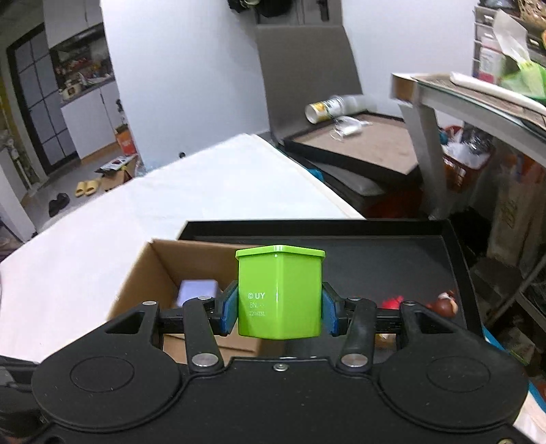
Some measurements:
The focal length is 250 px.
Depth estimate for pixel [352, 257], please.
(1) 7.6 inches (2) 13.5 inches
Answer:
(2) 13.5 inches
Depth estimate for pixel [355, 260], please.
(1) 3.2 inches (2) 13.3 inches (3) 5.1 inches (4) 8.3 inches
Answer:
(2) 13.3 inches
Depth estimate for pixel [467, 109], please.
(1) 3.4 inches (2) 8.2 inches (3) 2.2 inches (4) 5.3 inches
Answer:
(2) 8.2 inches
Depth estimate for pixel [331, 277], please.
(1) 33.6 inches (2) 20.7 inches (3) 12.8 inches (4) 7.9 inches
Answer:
(3) 12.8 inches
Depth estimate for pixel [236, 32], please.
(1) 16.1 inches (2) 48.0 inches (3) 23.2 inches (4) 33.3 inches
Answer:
(2) 48.0 inches
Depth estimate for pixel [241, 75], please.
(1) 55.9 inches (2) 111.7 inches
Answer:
(1) 55.9 inches
